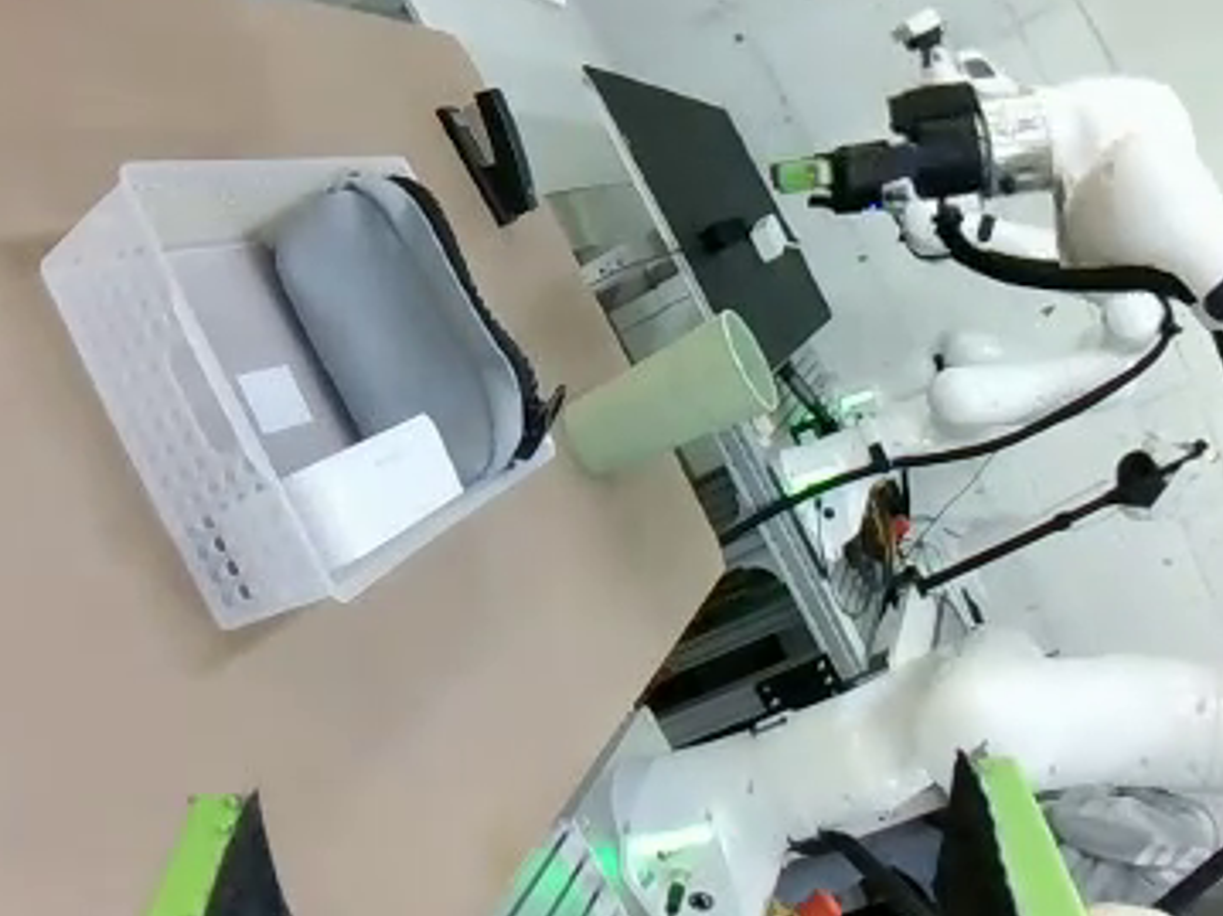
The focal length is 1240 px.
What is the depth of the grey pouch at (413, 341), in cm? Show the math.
Physical size ≈ 18.6 cm
Opposite edges: (320, 195), (496, 470)
Size in pixels = √((496 − 320)² + (470 − 195)²) = 326 px
Distance = focal length × physical size / size in pixels = 1240 × 18.6 / 326 = 70.7 cm
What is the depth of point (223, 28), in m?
0.797
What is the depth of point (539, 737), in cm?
75.6
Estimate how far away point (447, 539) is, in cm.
76.6
